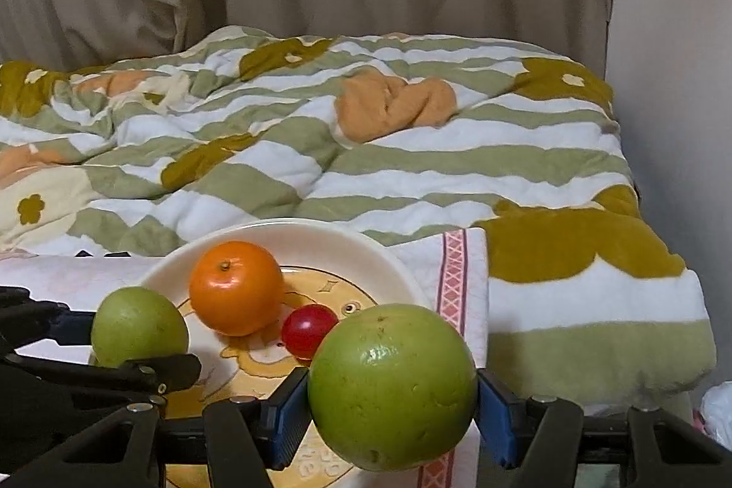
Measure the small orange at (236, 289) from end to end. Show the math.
True span ≈ 5.5 cm
Opposite edges: (225, 335), (248, 243)
Span in pixels = √((248 - 225)² + (335 - 243)²) = 95 px
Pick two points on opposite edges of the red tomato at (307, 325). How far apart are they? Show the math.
True span ≈ 3.2 cm
Opposite edges: (289, 352), (322, 305)
Span in pixels = √((322 - 289)² + (352 - 305)²) = 57 px
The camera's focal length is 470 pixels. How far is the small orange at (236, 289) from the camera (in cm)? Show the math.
Depth = focal length · true span / span in pixels = 470 · 5.5 / 95 = 27.2 cm
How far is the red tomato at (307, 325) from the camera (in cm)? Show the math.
Depth = focal length · true span / span in pixels = 470 · 3.2 / 57 = 26.4 cm
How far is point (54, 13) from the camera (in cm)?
109.4
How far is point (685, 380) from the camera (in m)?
0.36
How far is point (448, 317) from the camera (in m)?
0.28
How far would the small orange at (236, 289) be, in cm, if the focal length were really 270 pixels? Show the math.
Depth = focal length · true span / span in pixels = 270 · 5.5 / 95 = 15.6 cm
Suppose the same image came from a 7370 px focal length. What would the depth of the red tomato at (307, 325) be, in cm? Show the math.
Depth = focal length · true span / span in pixels = 7370 · 3.2 / 57 = 413.8 cm
